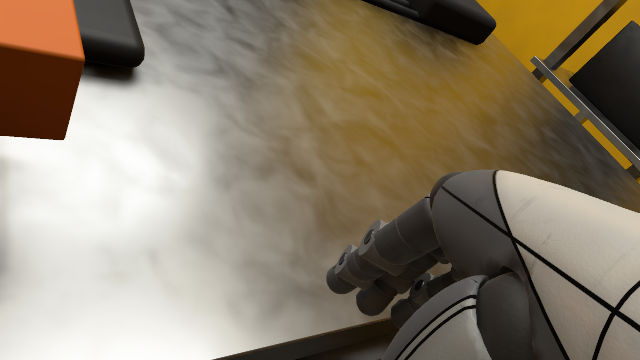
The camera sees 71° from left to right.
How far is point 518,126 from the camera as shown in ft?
3.09

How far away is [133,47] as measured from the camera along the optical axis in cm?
39.9

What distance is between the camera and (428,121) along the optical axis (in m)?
0.71

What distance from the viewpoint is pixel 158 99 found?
41.2 cm

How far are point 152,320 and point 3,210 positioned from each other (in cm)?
11.1

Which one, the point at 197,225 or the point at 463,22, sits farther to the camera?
the point at 463,22

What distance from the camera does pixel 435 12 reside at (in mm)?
1054

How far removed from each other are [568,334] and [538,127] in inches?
41.91

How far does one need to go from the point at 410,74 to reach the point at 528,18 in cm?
287.4

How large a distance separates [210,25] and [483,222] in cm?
52.2

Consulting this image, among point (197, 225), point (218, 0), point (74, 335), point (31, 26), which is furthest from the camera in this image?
point (218, 0)

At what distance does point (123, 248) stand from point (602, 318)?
0.29m

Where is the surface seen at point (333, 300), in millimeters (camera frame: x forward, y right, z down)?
(361, 11, 96)

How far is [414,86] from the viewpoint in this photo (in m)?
0.78

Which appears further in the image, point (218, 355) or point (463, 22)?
point (463, 22)

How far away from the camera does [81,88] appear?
371 mm

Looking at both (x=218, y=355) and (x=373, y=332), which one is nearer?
(x=218, y=355)

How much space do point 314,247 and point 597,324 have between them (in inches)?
13.14

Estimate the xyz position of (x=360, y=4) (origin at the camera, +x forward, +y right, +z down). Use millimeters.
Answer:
(932, 83, -361)

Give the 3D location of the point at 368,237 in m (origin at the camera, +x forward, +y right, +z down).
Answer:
(0.183, 0.020, 0.023)

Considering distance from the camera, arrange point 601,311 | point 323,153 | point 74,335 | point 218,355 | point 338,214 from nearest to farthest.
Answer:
1. point 601,311
2. point 74,335
3. point 218,355
4. point 338,214
5. point 323,153

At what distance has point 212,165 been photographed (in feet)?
1.28

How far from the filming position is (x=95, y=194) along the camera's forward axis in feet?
1.02
